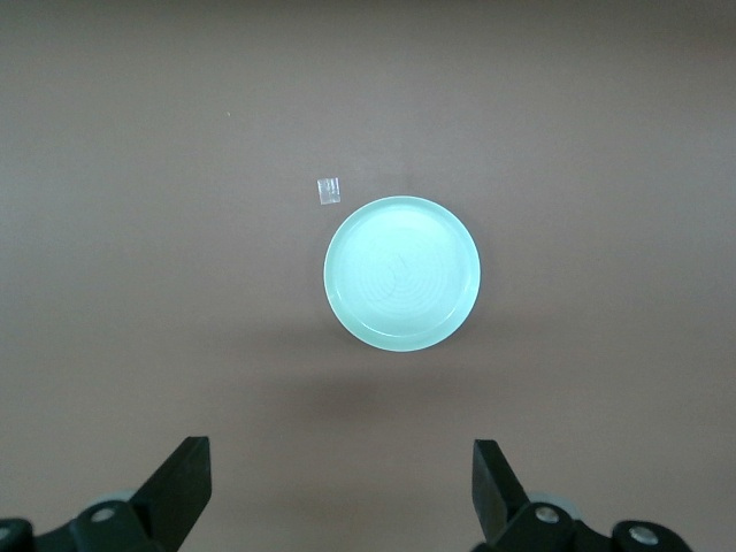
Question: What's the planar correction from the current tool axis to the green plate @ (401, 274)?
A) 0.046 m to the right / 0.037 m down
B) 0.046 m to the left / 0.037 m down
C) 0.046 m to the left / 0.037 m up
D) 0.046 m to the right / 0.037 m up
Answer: D)

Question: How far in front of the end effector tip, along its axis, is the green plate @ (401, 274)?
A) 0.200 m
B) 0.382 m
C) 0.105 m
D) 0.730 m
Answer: B)

